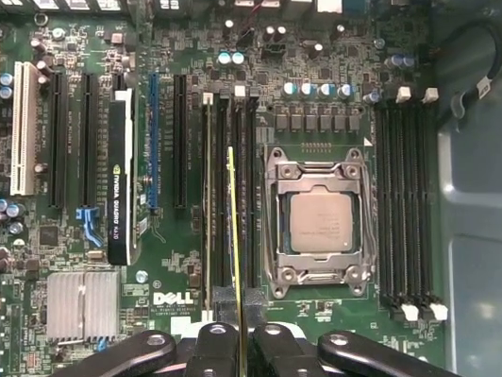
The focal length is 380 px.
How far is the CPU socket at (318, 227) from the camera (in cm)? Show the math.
Physical span ≈ 8.3 cm
Edges: (316, 162), (321, 284)
Span in the image = sqrt((321 - 316)^2 + (284 - 162)^2) = 122 px
Depth = focal length * physical span / span in the image = 380 * 8.3 / 122 = 25.9 cm
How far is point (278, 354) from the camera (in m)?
0.102
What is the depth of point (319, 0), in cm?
24.1
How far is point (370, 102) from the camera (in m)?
0.268
